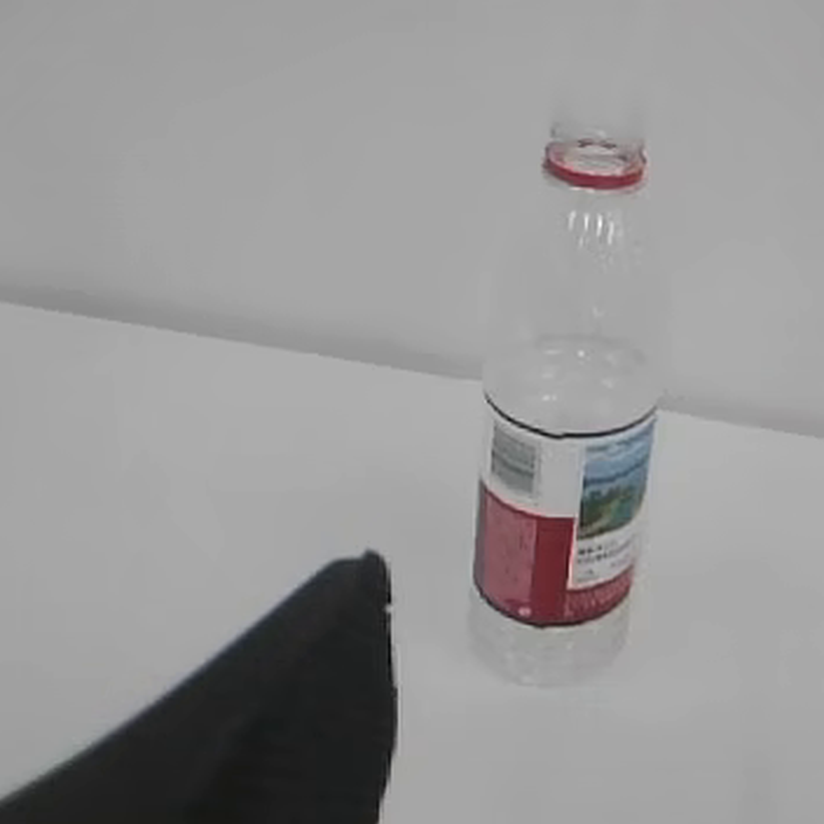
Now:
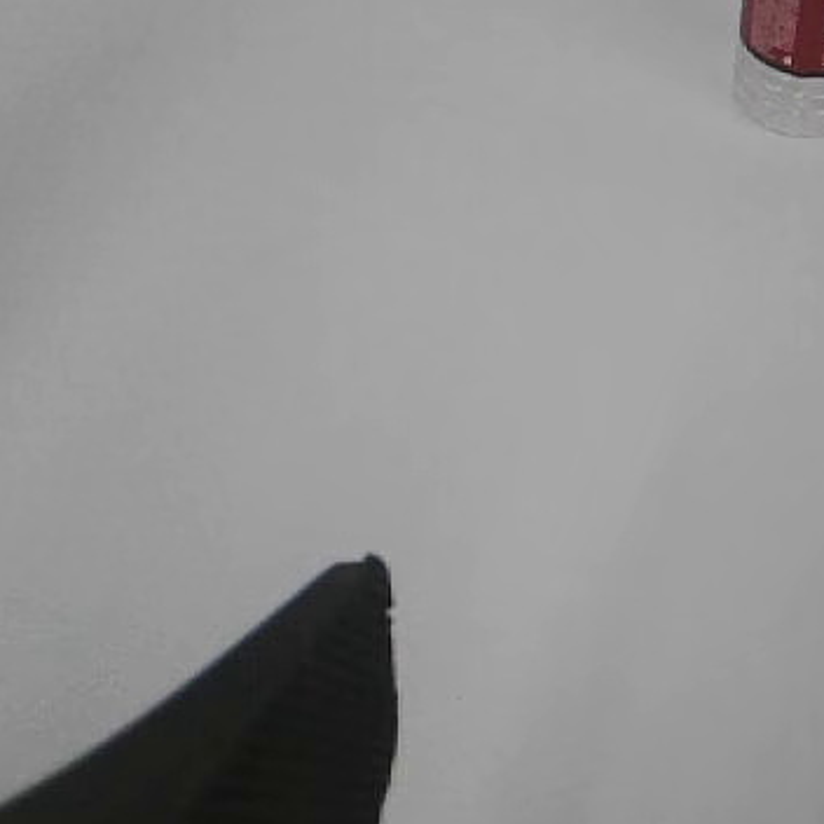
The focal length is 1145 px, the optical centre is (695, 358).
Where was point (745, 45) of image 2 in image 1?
[479, 592]
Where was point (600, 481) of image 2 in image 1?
out of view
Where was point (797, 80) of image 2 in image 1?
[538, 631]
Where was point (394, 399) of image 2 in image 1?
out of view
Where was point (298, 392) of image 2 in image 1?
out of view
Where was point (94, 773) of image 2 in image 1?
on the gripper
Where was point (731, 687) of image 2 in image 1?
out of view
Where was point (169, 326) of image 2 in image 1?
out of view
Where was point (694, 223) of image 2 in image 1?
[416, 820]
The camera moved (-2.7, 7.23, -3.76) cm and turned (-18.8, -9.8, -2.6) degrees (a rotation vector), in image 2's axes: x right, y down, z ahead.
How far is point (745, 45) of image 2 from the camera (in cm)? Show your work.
In image 1: (479, 592)
Lens distortion: small
Corrected for the turn = (479, 592) rotated by (18.8, 9.8, 2.6) degrees = (679, 205)
Disparity in y = 205 - 45 = 160 px
Pixels from centre = 205 - 358 = -153 px
Depth = (focal length * move down - pixels from centre * move ahead) / disparity = (1145 * 7.23 - (-153) * (-3.76)) / 160 = (8278.35 - 575.28) / 160 = 7703.07 / 160 = 48.1 cm
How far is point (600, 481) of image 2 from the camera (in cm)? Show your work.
In image 1: out of view, so can't triangulate
Depth by eye: about 38.2 cm
